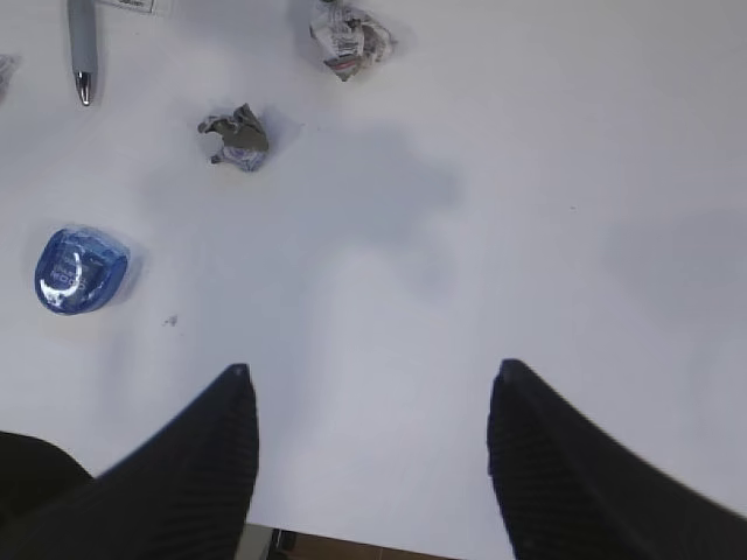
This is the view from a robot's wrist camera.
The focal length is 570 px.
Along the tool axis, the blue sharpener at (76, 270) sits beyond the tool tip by 16.3 cm.
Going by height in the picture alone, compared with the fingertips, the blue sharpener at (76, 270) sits higher.
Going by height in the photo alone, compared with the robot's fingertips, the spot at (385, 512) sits lower.
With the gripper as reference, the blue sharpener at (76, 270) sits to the left.
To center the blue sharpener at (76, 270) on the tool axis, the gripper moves 14.3 cm left and 5.1 cm down.
